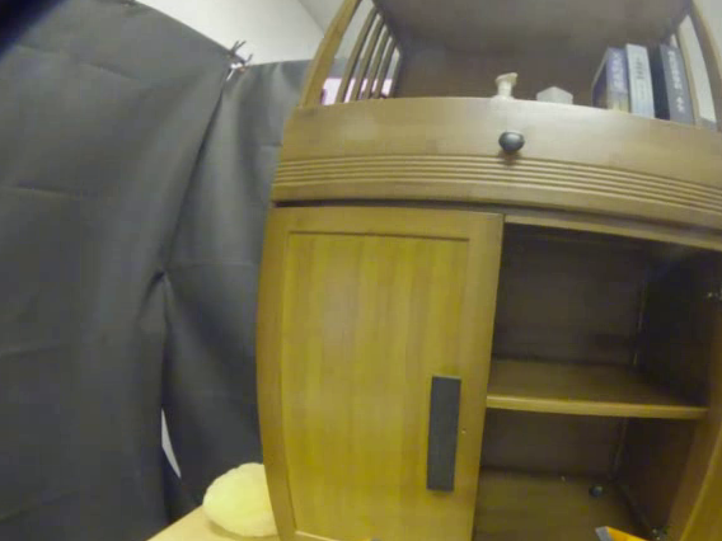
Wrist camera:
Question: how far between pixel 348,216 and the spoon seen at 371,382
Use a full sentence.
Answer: This image doesn't seem to have a spoon in it.

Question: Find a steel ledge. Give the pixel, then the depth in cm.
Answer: I can't find the steel ledge in this picture.

Question: Locate a dark round knob and estimate the distance from the camera (cm).
Answer: 512,142, 39.2 cm

